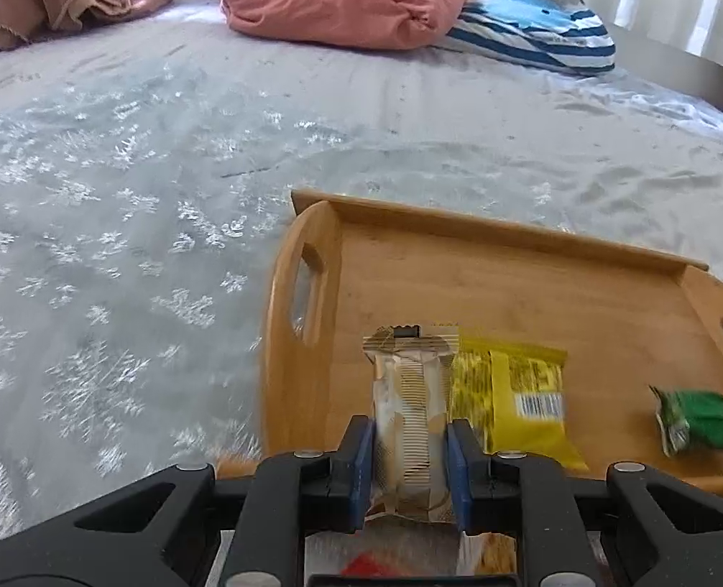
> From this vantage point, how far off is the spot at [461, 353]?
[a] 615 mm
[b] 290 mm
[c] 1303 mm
[b] 290 mm
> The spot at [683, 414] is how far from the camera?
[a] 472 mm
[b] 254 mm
[b] 254 mm
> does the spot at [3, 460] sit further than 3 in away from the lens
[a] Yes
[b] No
[a] Yes
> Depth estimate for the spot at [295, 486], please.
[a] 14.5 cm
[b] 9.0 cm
[b] 9.0 cm
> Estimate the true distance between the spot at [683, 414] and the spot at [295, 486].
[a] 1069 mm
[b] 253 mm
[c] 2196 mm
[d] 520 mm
[b] 253 mm
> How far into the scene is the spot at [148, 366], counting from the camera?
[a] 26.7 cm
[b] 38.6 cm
[a] 26.7 cm
